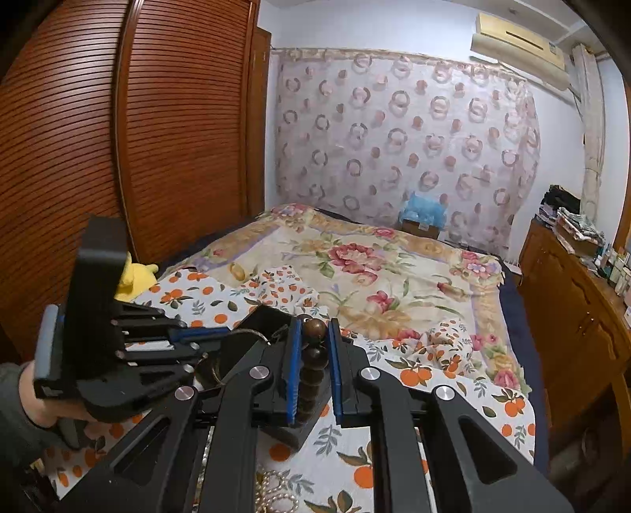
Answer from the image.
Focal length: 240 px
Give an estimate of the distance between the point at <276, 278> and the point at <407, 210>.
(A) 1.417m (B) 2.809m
(A)
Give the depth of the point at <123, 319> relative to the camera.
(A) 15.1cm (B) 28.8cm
(A)
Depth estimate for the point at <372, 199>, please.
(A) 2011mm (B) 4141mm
(A)
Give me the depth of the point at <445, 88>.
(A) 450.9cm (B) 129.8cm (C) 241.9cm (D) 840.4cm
(B)
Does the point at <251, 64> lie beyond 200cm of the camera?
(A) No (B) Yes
(A)
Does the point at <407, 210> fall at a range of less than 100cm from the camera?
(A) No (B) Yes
(A)
